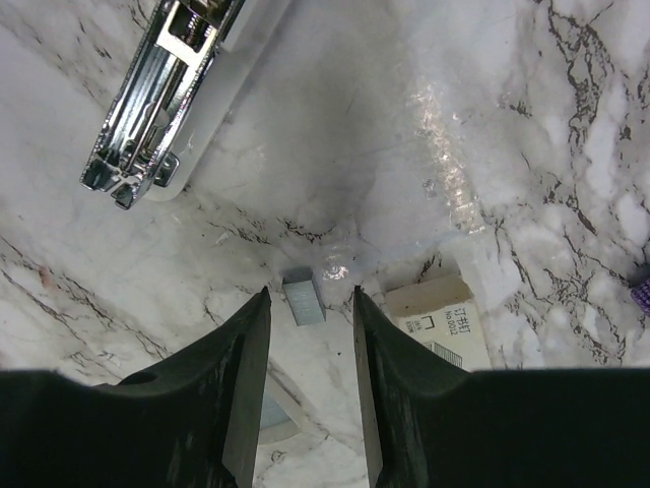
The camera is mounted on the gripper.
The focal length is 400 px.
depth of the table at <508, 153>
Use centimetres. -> The depth of the table at <508, 153> is 13.3 centimeters.
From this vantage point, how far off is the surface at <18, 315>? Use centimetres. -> The surface at <18, 315> is at a depth of 18.2 centimeters.
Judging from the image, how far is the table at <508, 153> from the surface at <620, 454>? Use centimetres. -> The distance separating the table at <508, 153> and the surface at <620, 454> is roughly 11.9 centimeters.
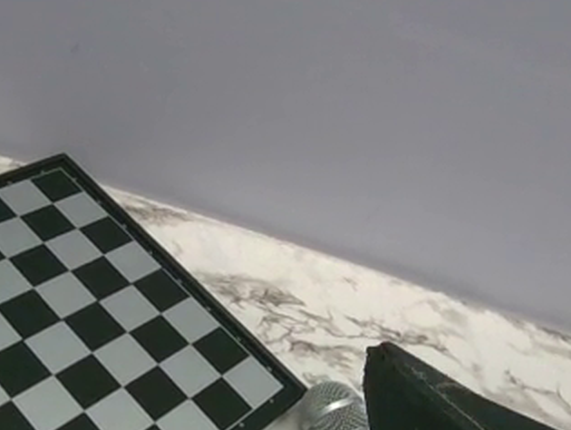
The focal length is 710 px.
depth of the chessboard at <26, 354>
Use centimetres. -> The depth of the chessboard at <26, 354> is 48.2 centimeters.
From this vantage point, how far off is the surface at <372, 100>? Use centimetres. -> The surface at <372, 100> is at a depth of 62.4 centimeters.
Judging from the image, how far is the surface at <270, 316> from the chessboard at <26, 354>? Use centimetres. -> The distance separating the surface at <270, 316> and the chessboard at <26, 354> is roughly 22.6 centimeters.
